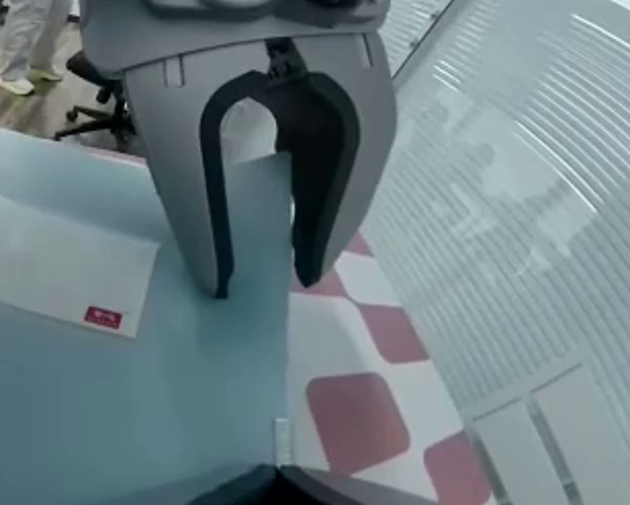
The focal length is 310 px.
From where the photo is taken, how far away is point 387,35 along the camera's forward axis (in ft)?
3.241

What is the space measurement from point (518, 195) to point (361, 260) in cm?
48.7

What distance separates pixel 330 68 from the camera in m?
0.117

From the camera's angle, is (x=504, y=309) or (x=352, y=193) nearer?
(x=352, y=193)

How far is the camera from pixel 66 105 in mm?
1559

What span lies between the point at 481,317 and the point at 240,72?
2.276 feet

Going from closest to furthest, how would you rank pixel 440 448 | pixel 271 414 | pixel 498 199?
1. pixel 271 414
2. pixel 440 448
3. pixel 498 199

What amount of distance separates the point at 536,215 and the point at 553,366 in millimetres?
302

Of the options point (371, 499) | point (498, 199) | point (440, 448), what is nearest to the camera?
point (371, 499)

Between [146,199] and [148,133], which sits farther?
[146,199]

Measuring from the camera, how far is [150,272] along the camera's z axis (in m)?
0.141

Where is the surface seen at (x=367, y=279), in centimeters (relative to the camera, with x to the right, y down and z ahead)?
(5.7, 2.8, 33.7)

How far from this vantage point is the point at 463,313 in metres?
0.673

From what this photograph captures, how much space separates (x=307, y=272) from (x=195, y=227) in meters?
0.063

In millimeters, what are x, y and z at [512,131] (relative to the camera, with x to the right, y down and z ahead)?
(446, -285, 648)

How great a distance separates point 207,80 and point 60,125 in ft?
6.611

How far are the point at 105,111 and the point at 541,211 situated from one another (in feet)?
7.274

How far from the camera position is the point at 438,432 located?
23.0cm

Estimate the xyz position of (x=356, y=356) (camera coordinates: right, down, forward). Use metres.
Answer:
(0.035, 0.084, 0.240)

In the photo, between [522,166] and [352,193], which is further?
[522,166]

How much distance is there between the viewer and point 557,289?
1.733ft

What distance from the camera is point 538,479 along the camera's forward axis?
0.414 m

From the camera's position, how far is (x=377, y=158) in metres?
0.142
